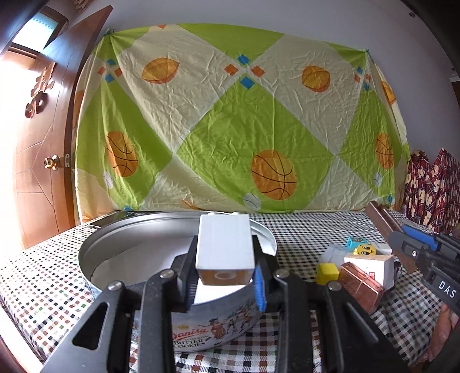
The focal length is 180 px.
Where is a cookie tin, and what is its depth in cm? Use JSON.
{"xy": [184, 324], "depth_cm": 9.9}
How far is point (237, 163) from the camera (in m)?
0.529
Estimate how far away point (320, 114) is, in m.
0.499
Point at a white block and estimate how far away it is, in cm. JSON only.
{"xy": [224, 247], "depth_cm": 9.4}
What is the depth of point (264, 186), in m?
0.545
